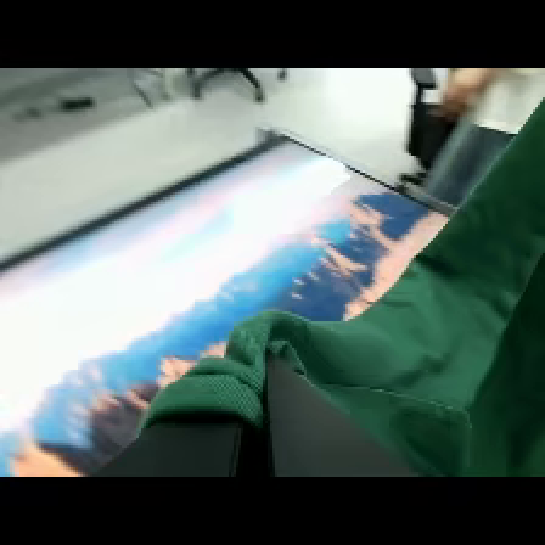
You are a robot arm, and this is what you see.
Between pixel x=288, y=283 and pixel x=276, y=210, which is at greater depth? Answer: pixel x=276, y=210
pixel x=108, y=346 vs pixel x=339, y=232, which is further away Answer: pixel x=339, y=232
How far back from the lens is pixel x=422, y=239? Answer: 117.6 cm
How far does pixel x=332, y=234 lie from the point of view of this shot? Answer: 117.5 cm
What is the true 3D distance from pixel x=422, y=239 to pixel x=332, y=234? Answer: 18.2 cm
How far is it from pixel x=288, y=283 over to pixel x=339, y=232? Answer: 19.4 cm
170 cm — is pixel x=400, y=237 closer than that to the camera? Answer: yep
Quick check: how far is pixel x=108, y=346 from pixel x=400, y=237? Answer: 61.6 cm
